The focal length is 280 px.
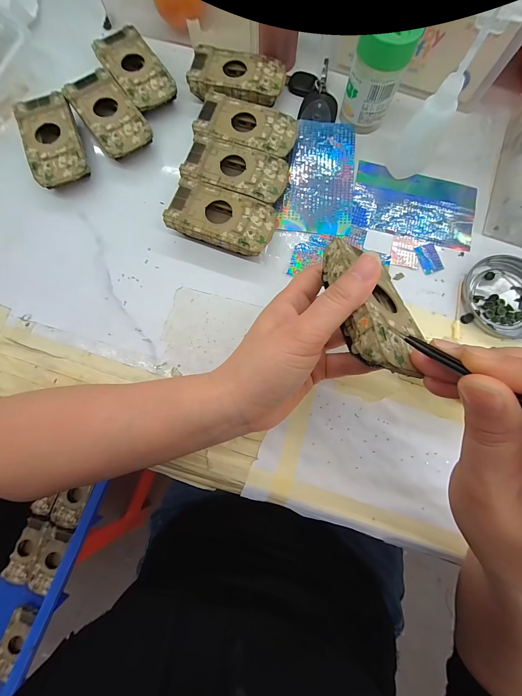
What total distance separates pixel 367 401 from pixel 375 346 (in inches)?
4.64

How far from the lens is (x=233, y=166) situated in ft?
0.920

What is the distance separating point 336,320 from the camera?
153mm

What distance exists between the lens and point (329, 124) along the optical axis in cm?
29.6

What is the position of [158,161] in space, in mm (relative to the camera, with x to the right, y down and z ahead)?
(-108, -198, 301)

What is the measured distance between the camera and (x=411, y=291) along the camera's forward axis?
26.9 cm

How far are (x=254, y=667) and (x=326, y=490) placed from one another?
4.61 inches

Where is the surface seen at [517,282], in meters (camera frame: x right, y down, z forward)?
(0.244, -0.062, 0.271)

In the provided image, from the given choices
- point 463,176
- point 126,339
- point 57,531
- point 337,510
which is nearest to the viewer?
point 337,510

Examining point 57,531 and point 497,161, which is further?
point 57,531

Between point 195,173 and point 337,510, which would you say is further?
point 195,173

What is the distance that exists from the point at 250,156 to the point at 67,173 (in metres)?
0.175

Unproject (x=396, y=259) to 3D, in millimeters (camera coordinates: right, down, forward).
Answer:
(131, -86, 275)

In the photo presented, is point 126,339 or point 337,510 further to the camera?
point 126,339

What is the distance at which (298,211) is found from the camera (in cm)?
28.5

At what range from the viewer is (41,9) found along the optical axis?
1.090ft

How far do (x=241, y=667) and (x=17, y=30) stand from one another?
58.4 centimetres

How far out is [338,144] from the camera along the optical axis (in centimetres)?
29.3

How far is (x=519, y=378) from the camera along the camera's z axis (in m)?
0.102

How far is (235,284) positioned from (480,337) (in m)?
0.231

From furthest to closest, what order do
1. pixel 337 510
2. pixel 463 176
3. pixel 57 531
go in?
1. pixel 57 531
2. pixel 463 176
3. pixel 337 510

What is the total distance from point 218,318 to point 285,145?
0.183m

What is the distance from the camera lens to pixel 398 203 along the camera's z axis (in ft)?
0.940
